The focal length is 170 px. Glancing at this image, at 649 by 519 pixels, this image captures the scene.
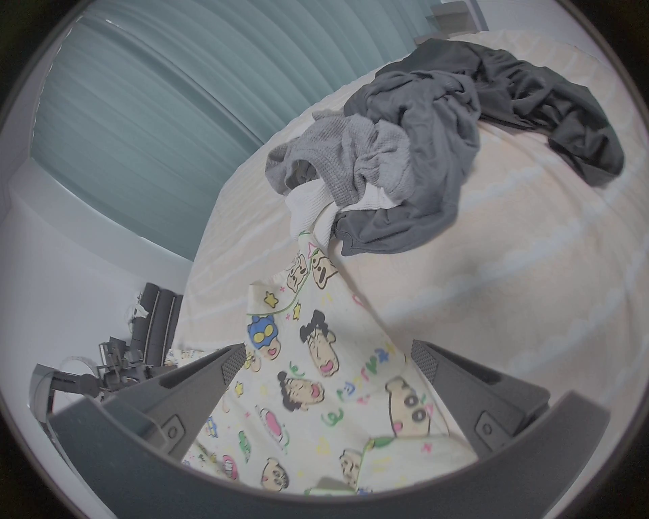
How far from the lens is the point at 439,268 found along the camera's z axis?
0.465ft

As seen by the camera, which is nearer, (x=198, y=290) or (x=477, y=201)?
(x=477, y=201)

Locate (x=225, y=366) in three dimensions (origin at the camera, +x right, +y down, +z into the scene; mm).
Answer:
(-46, 50, 68)

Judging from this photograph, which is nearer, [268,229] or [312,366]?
[312,366]

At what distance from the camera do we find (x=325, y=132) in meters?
0.175

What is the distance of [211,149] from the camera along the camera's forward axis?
3.287ft

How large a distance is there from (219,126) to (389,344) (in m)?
1.436

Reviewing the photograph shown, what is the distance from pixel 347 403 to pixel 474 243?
182 millimetres

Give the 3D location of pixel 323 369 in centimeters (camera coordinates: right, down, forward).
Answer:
(0.0, 10.4, 15.0)

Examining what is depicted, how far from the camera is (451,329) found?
0.380 ft

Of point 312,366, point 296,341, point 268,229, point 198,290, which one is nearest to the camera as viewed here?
point 312,366

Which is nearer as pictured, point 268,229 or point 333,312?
point 333,312

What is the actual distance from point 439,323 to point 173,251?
249.0cm

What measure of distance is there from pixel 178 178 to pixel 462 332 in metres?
1.789

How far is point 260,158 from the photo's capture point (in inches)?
28.71

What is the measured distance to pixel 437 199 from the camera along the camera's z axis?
0.135 meters

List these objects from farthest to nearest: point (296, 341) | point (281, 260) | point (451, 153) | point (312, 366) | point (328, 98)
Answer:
point (328, 98)
point (281, 260)
point (296, 341)
point (312, 366)
point (451, 153)

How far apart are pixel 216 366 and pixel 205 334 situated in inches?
14.60

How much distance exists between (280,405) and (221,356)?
5.85 inches

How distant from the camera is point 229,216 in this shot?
0.578 meters

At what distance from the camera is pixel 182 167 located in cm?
103.7

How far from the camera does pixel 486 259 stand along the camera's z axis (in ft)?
0.388

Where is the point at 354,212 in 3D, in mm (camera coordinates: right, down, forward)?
(34, -52, 190)
